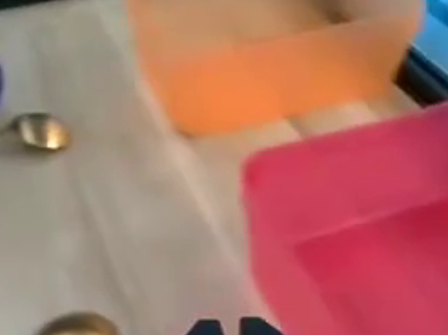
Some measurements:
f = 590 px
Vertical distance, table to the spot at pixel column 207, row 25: 0.021 meters
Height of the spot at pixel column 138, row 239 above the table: 0.000 meters
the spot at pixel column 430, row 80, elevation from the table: 0.017 meters
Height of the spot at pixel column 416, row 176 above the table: 0.034 meters
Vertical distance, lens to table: 0.255 meters
